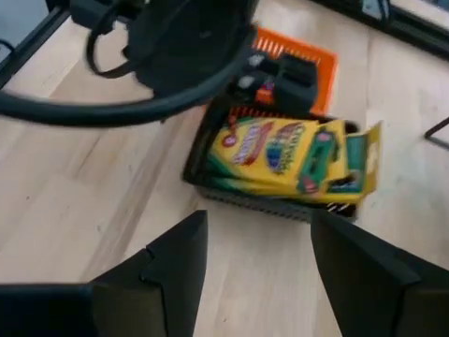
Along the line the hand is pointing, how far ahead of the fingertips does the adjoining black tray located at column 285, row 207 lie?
15.8 centimetres
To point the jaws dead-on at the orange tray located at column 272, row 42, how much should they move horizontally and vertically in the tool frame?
right 4.2 centimetres; up 7.3 centimetres
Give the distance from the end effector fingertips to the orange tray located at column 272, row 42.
32.9 centimetres
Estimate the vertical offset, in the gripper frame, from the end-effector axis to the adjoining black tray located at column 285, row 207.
down 7.7 centimetres
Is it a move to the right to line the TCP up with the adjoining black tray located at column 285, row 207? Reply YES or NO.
YES
